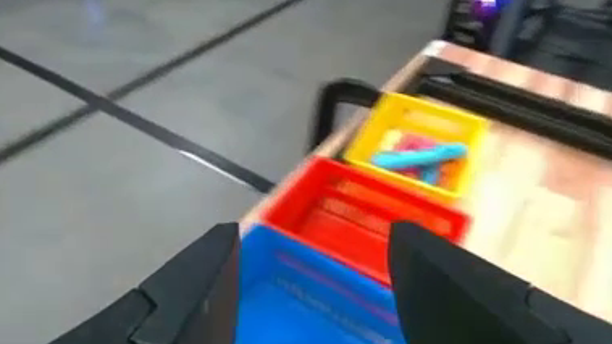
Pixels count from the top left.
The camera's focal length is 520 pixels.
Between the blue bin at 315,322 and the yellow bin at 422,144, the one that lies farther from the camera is the yellow bin.
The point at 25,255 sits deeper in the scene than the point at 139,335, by 141.4 centimeters.
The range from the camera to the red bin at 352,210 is 51.6 centimeters.
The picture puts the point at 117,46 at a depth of 255.6 centimeters.
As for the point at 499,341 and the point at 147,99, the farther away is the point at 147,99.
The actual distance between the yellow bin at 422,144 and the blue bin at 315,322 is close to 25.8 centimeters.
